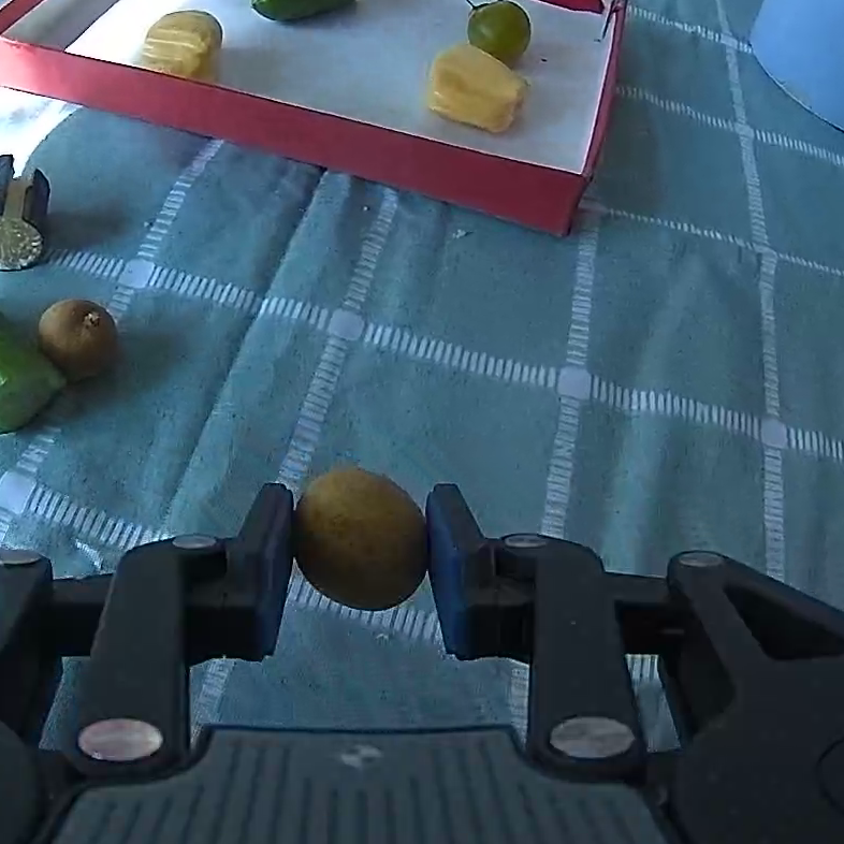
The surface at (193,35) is 29 millimetres above the table.
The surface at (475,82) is 25 millimetres above the table.
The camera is 245 millimetres above the table.
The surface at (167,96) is 21 millimetres above the table.
